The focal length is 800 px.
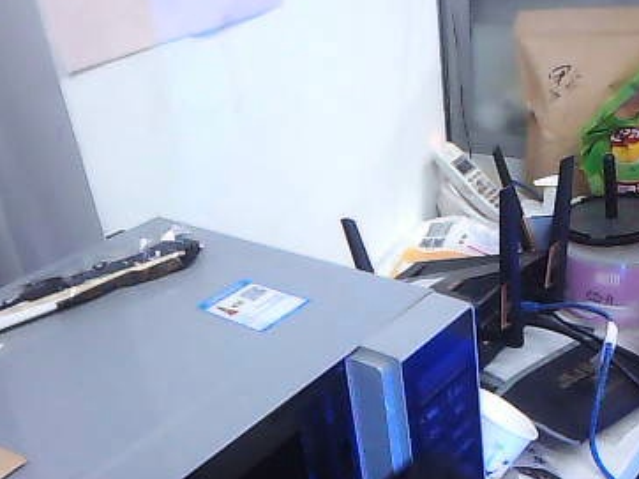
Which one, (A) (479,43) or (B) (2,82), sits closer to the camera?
(B) (2,82)

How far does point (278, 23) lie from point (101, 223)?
1.033 ft

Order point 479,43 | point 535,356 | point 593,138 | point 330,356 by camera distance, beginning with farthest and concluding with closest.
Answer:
1. point 479,43
2. point 593,138
3. point 535,356
4. point 330,356

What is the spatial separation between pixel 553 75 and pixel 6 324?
0.886 metres

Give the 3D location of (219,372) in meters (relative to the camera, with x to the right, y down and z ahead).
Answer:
(-0.057, 0.076, 0.461)

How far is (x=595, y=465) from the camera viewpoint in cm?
74.3

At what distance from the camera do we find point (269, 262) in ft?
1.927

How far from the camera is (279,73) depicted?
0.941 m

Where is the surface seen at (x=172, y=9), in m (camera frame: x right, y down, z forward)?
(-0.146, -0.228, 0.809)

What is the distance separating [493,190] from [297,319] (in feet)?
2.415

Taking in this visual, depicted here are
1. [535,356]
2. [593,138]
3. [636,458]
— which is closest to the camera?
[636,458]

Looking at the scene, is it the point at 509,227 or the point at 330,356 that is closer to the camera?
the point at 330,356

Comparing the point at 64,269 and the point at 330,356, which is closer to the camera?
the point at 330,356

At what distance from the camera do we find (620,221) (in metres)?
0.993

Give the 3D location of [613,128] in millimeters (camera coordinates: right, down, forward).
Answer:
(394, -149, 1064)

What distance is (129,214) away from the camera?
0.817m

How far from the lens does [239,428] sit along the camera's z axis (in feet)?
1.353

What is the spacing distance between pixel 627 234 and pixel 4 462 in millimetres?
777

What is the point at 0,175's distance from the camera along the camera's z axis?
87.5 cm

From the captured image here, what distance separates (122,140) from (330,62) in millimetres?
323

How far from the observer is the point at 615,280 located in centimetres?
92.9

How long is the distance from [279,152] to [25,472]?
2.009 ft

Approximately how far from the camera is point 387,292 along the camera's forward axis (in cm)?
52.2
